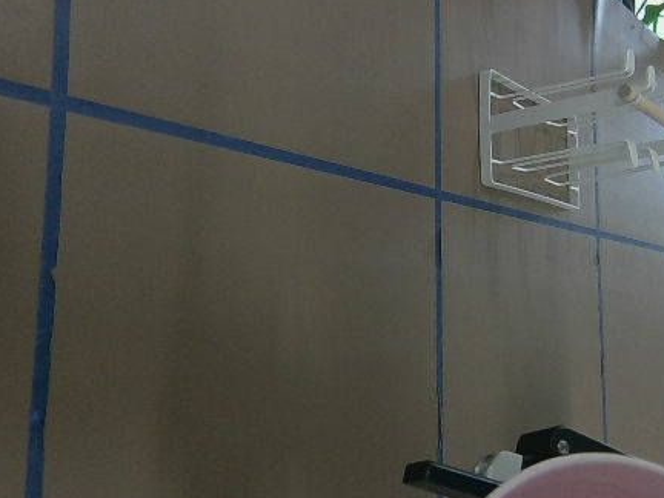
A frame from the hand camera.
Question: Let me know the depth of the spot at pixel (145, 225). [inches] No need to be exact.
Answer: About 19 in

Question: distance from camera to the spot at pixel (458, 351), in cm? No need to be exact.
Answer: About 73 cm

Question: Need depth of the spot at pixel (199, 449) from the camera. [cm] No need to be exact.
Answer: About 50 cm

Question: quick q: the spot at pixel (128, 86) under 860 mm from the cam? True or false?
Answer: True

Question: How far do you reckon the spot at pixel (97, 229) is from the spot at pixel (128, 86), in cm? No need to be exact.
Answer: About 10 cm

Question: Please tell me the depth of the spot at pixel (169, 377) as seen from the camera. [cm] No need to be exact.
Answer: About 48 cm

